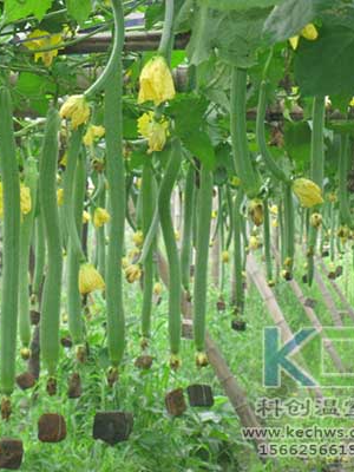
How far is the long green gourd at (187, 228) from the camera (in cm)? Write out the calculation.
Endpoints: (192, 164), (183, 289)
Actual span ≈ 29.5 cm
Span in the image = sqrt((192 - 183)^2 + (289 - 164)^2) = 125 px
Focal length ≈ 1950 px
Distance = focal length * actual span / span in the image = 1950 * 29.5 / 125 = 460.2 cm
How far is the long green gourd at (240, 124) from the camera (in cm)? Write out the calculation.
Endpoints: (234, 67), (249, 197)
Actual span ≈ 25.4 cm
Span in the image = sqrt((249 - 234)^2 + (197 - 67)^2) = 131 px
Distance = focal length * actual span / span in the image = 1950 * 25.4 / 131 = 378.1 cm
